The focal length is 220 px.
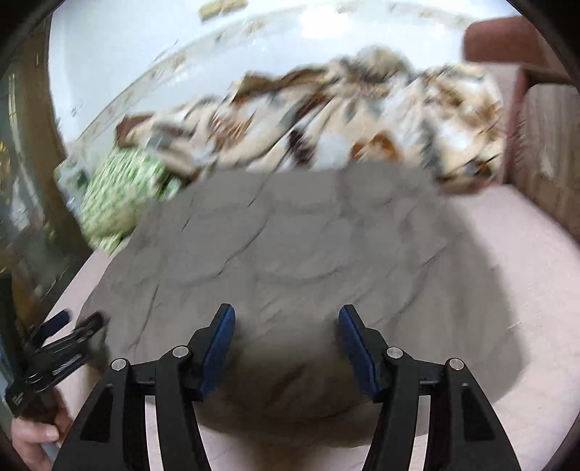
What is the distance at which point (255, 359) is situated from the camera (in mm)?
128

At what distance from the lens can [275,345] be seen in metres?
0.14

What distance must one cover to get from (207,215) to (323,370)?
0.21m

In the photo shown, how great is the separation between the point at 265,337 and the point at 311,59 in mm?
763

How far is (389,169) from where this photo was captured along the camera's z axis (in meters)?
0.25

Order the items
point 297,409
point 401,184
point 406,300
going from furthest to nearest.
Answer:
point 401,184, point 406,300, point 297,409

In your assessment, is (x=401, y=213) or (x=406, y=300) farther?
(x=401, y=213)

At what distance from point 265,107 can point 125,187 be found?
1.277 ft

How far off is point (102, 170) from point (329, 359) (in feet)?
2.68

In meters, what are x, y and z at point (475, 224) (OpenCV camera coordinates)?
(0.320, -0.042, 0.275)

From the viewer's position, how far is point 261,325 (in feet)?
0.49

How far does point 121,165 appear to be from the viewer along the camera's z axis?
0.45m

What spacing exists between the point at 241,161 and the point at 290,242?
0.30 meters

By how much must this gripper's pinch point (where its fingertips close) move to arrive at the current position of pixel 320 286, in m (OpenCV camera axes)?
(0.025, -0.008, 0.040)

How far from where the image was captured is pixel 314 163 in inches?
16.52

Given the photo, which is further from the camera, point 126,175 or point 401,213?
point 126,175

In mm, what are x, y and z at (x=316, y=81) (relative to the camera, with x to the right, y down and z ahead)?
(71, -401, 418)

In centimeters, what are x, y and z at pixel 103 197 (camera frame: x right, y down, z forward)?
(-52.4, -15.0, 46.6)

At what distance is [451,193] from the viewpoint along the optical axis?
375 millimetres

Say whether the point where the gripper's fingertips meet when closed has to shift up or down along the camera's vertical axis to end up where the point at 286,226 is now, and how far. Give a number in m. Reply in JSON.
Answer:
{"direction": "up", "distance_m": 0.060}

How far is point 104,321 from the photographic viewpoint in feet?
0.59

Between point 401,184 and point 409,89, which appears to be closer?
point 401,184

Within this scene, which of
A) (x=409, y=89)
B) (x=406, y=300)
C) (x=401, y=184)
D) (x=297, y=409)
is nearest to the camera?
(x=297, y=409)

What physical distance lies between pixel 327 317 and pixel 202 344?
9.2 centimetres

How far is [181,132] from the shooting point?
44.0cm

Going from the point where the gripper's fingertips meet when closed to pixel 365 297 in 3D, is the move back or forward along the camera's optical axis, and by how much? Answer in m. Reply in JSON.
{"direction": "forward", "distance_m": 0.028}

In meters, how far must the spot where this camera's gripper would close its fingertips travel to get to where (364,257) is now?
0.09
